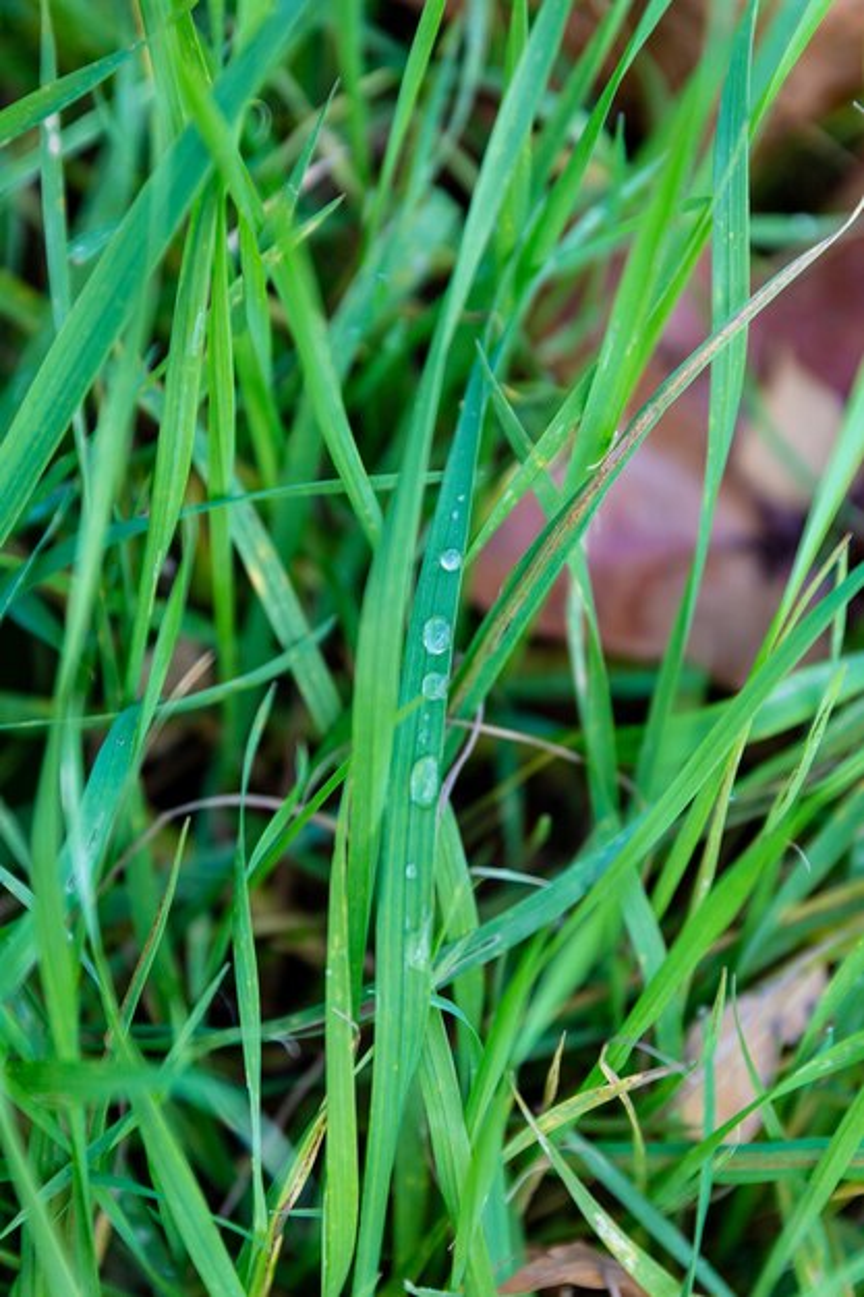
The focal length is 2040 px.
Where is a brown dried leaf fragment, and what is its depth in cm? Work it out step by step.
Position in the image: (763, 1047)
Edge pixels: (686, 1132), (813, 964)
Span in pixels = sqrt((813 - 686)**2 + (1132 - 964)**2) = 211 px
Actual span ~ 2.8 cm
Distance from the camera = focal length * actual span / span in pixels = 2040 * 2.8 / 211 = 27.1 cm
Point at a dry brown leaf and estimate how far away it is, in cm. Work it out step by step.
Position in the image: (659, 566)
Edge pixels: (494, 537), (780, 591)
Span in pixels = sqrt((780 - 494)**2 + (591 - 537)**2) = 291 px
Actual span ~ 4.6 cm
Distance from the camera = focal length * actual span / span in pixels = 2040 * 4.6 / 291 = 32.2 cm
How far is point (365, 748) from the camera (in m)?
0.222
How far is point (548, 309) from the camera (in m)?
0.329
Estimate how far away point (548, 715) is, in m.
0.315
